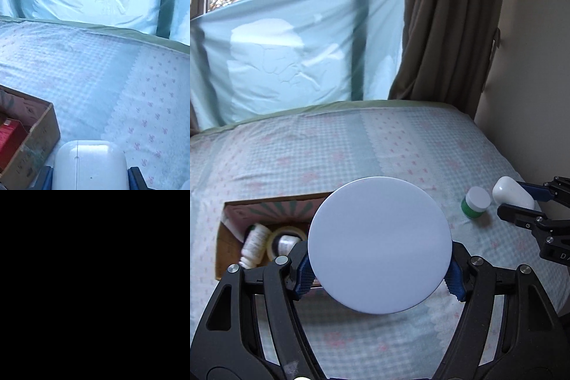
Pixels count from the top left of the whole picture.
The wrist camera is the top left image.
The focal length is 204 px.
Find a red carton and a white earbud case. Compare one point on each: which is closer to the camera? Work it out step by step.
Red carton: at (4, 141), depth ≈ 36.1 cm
White earbud case: at (90, 188), depth ≈ 9.8 cm
Depths: 9.8 < 36.1
Closer: white earbud case
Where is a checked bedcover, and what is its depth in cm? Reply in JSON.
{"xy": [155, 80], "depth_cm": 50.2}
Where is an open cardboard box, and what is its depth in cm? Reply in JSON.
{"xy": [29, 146], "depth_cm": 31.1}
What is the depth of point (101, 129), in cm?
41.4
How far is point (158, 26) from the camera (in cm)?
85.0
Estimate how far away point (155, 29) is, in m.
0.870
